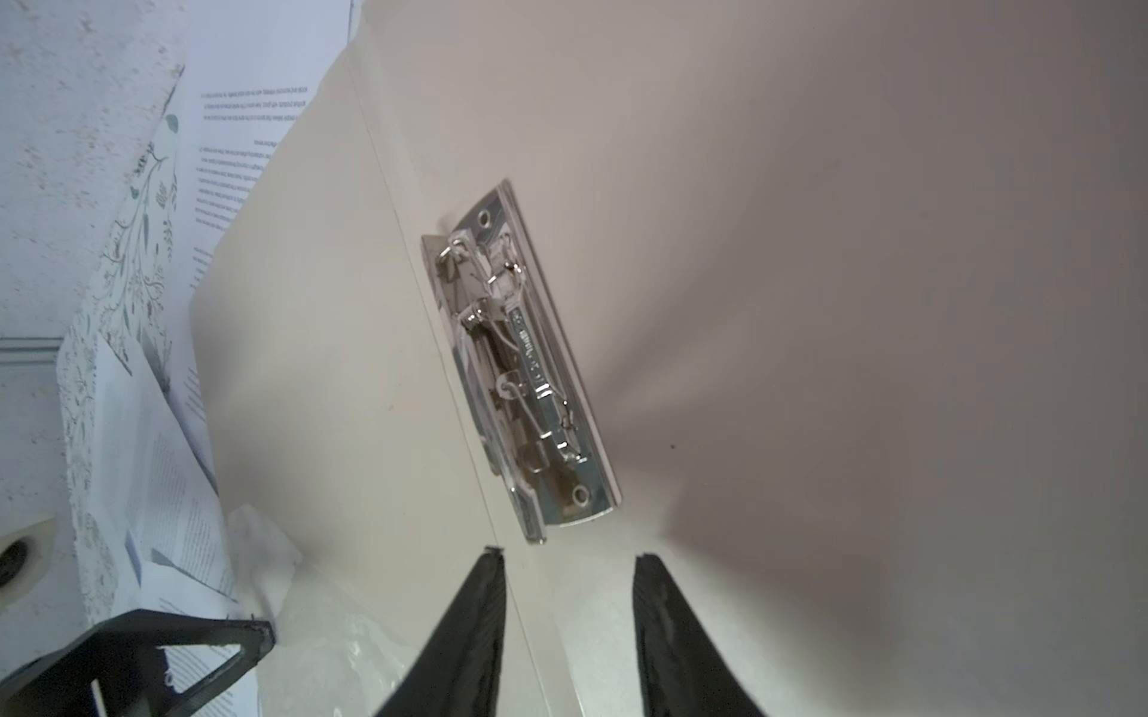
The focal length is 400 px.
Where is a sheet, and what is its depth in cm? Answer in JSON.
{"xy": [153, 499], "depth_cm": 34.7}
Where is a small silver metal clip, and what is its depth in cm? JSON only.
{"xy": [496, 309], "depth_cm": 13.2}
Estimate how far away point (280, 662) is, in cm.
22.9
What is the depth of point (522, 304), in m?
0.127
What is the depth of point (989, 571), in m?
0.075
